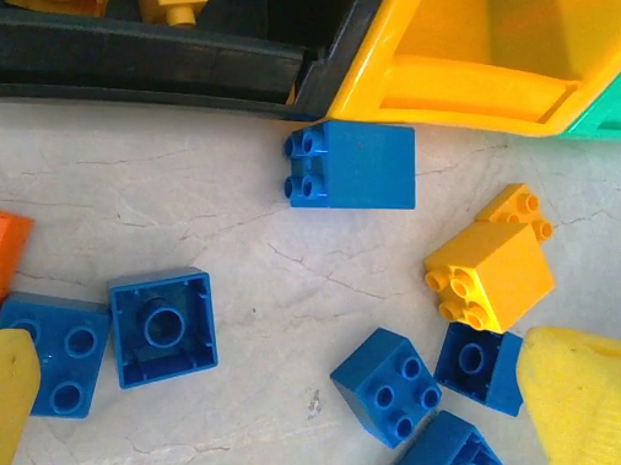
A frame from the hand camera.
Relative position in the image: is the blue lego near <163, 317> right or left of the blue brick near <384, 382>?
Left.
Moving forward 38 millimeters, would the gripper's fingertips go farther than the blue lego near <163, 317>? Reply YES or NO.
NO.
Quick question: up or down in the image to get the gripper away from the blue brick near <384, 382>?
Up.
